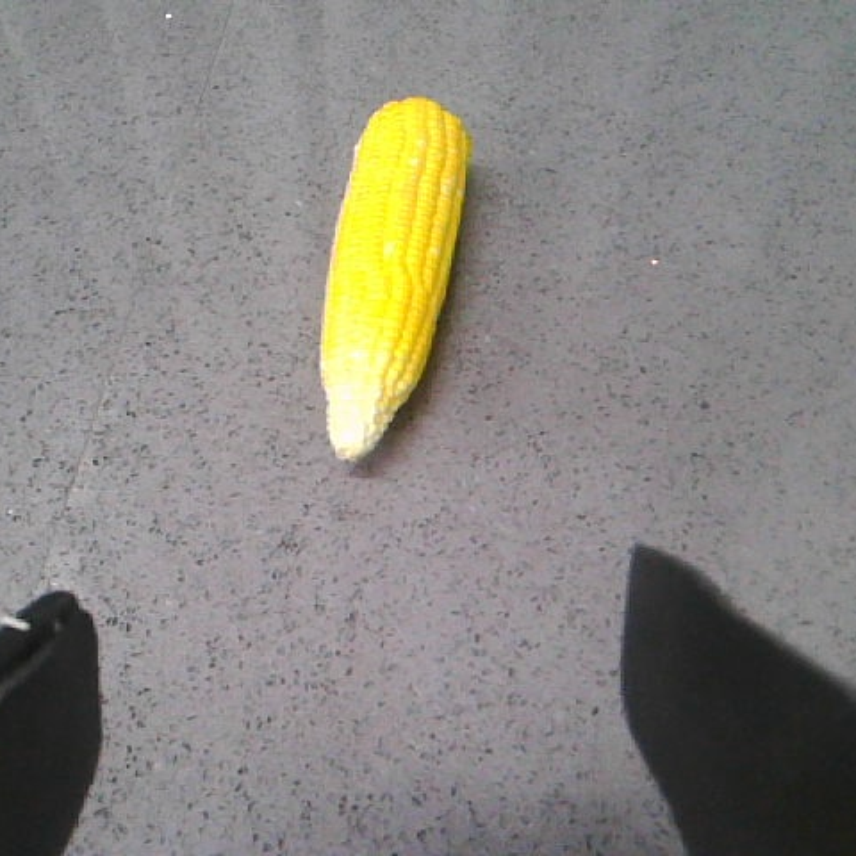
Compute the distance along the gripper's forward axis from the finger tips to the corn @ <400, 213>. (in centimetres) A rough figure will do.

26

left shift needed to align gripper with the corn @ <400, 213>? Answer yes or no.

No

